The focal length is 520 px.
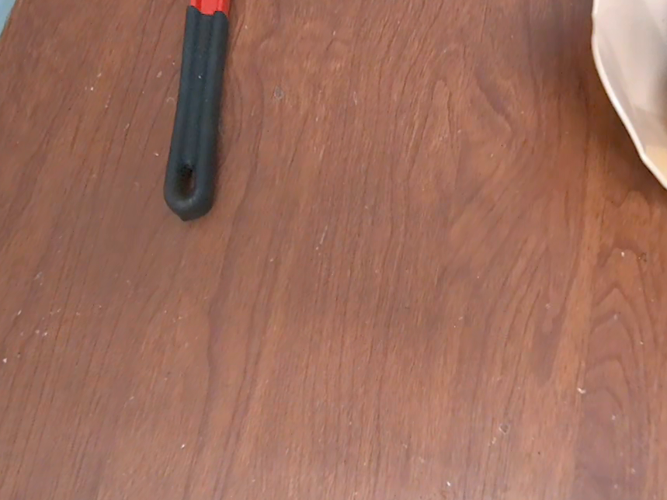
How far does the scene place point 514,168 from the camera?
0.285 m

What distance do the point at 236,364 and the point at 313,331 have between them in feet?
0.133

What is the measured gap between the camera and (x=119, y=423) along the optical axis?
0.278 meters

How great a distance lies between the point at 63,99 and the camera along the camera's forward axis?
0.325 m

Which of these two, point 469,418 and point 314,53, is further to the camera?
point 314,53

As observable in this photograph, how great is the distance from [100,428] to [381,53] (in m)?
0.237

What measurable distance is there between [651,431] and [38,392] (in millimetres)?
308

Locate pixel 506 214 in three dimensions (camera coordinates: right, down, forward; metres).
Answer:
(0.097, -0.018, 0.279)

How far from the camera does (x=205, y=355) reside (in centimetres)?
28.1

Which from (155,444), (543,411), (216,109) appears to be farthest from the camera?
(216,109)

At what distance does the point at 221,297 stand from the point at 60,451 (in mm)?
98

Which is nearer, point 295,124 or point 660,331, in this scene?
point 660,331

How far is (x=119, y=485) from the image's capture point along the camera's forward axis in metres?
0.271

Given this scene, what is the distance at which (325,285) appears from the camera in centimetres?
28.2

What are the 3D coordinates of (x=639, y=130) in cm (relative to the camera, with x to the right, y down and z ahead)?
(14.7, -5.4, 23.0)

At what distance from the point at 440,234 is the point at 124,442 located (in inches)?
7.22

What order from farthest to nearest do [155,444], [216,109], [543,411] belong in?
[216,109], [155,444], [543,411]

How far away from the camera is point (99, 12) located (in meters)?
0.336

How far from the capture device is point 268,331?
0.917ft

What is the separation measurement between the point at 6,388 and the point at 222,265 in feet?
0.372

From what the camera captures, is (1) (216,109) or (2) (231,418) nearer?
(2) (231,418)

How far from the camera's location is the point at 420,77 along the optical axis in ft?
0.998

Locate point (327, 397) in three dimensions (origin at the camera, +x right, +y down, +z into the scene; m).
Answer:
(-0.001, 0.070, 0.268)
